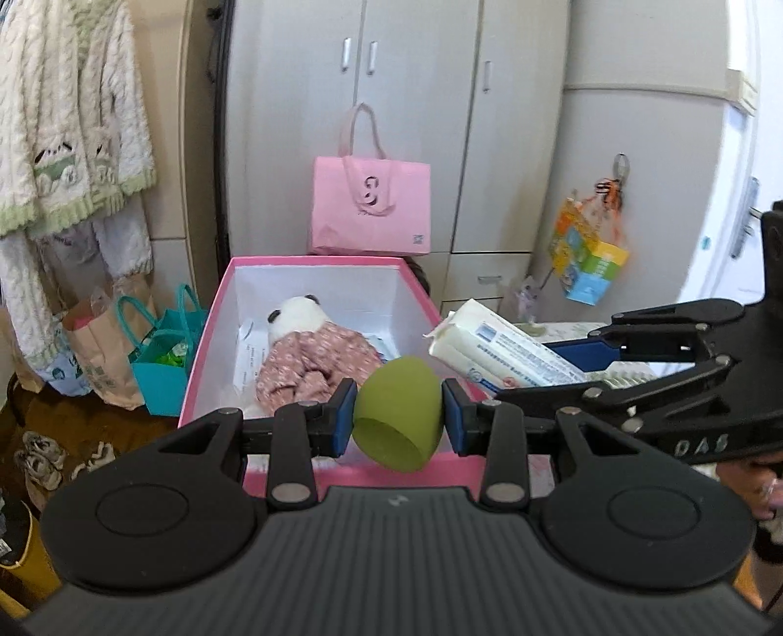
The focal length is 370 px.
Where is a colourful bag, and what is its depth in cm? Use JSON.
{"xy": [588, 252], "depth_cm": 85.6}
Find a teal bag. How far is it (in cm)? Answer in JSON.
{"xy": [161, 383], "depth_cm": 77.9}
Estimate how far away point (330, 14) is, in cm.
74.2
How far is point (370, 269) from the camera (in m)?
0.436
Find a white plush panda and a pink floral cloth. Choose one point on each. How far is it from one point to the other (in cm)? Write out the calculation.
White plush panda: pixel (300, 312), depth ≈ 35.2 cm
Pink floral cloth: pixel (306, 365), depth ≈ 28.6 cm
Offset across the image ≈ 4.7 cm
Depth offset = 35.2 − 28.6 = 6.6 cm
Distance = √(offset across the image² + depth offset²) = √(4.7² + 6.6²) = 8.1 cm
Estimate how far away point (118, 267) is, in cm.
89.8
